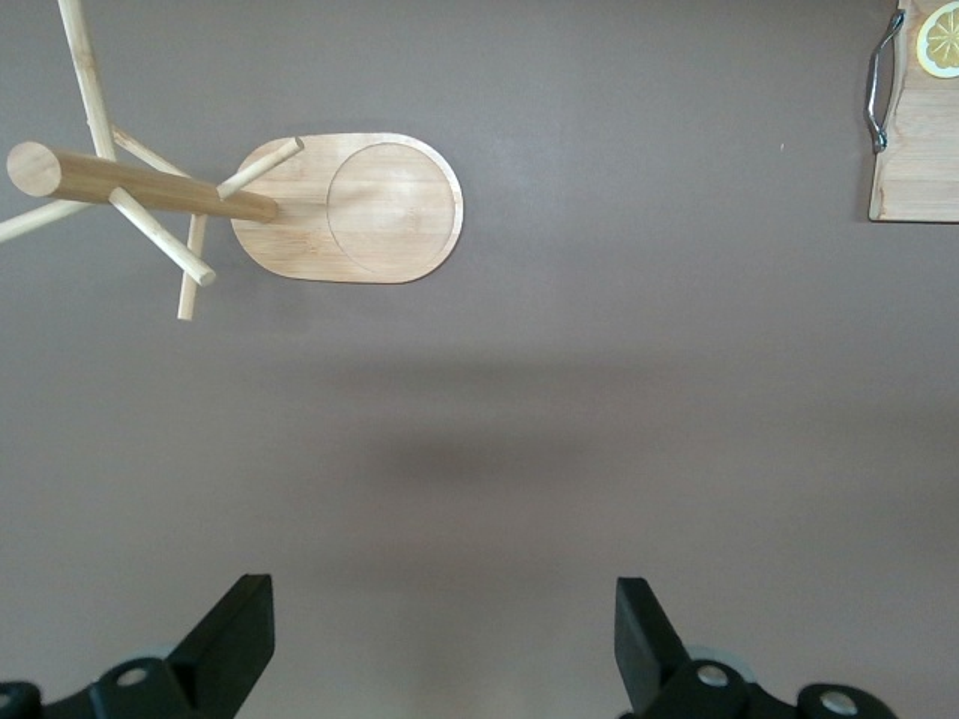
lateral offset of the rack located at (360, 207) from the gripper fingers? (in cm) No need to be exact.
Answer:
Left 10 cm
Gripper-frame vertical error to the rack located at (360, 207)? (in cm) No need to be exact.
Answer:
Up 18 cm
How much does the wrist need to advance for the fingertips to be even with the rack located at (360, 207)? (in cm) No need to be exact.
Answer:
39 cm
